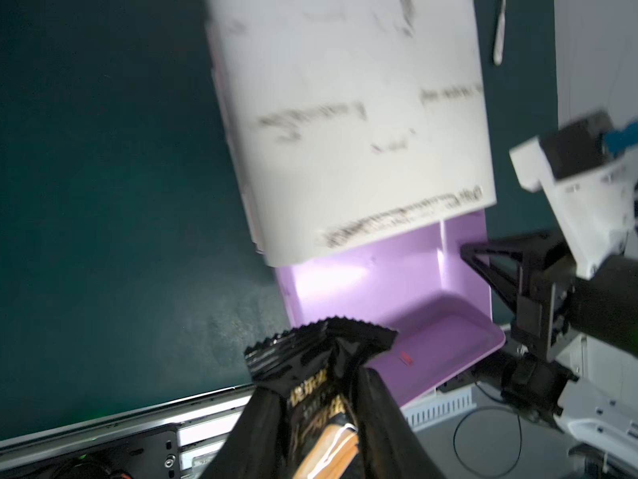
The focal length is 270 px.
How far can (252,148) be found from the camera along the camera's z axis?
0.158 metres

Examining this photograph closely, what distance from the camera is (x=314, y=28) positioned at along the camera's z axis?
157 millimetres

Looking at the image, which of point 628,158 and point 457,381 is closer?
point 628,158

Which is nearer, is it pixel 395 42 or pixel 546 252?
pixel 395 42

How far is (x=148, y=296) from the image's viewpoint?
13.36 inches

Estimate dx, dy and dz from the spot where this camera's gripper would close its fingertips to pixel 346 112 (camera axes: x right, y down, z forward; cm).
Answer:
(1.6, -12.3, 7.1)

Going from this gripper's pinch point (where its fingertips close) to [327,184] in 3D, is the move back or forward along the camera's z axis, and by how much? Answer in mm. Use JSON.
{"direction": "forward", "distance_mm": 71}

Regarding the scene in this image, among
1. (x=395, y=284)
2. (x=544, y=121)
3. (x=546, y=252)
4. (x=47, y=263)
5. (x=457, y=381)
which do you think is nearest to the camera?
(x=546, y=252)

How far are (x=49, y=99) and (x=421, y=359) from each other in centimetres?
48.0

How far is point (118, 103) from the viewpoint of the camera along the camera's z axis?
323mm

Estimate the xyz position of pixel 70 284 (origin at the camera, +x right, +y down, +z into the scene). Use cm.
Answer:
(-28.8, 4.9, 31.6)

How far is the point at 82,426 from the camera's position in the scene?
0.327 metres

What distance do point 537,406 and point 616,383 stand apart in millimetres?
349

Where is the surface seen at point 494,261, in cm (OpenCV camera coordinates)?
(16.4, 1.9, 24.7)

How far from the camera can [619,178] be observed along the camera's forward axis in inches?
6.41

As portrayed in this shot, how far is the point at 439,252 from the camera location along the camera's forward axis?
0.285 m

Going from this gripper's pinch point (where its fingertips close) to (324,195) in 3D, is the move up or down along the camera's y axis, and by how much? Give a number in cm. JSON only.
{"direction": "up", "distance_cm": 7.4}

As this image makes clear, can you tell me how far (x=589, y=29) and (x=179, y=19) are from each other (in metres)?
0.718

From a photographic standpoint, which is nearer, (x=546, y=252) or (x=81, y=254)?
(x=546, y=252)

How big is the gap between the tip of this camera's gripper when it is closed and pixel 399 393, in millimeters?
175

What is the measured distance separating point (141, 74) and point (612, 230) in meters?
0.476

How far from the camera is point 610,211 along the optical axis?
0.168 meters

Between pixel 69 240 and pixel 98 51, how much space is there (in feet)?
0.689

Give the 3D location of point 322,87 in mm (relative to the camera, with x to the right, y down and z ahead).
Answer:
(2, -87, 162)

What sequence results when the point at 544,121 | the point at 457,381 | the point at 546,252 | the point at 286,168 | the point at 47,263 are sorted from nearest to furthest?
the point at 286,168 < the point at 546,252 < the point at 47,263 < the point at 457,381 < the point at 544,121

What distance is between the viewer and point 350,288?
0.265 meters
